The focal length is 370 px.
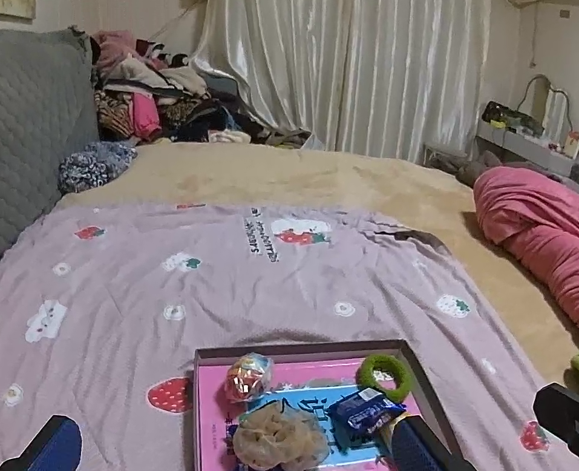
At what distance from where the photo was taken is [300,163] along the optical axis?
1.431 m

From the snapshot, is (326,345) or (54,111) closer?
(326,345)

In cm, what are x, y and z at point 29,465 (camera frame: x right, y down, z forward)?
(-6.4, 5.4, 6.2)

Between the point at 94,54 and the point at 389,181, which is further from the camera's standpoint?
the point at 94,54

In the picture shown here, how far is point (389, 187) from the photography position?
4.280ft

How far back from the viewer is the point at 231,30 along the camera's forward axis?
7.373 ft

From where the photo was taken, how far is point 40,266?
60.0 cm

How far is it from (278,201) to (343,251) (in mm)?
322

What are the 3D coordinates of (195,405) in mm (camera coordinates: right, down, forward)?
(-105, 190, 380)

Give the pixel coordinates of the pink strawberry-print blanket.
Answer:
(125, 320)

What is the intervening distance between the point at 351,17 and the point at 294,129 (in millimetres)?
966

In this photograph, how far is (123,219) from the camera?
0.818m

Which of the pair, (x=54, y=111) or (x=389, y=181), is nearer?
(x=54, y=111)

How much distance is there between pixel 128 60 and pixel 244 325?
163.8 centimetres

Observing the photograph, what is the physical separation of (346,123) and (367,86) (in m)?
0.340

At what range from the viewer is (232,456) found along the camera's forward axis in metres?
0.354

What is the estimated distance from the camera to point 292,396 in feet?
1.449

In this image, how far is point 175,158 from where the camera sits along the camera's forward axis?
54.24 inches
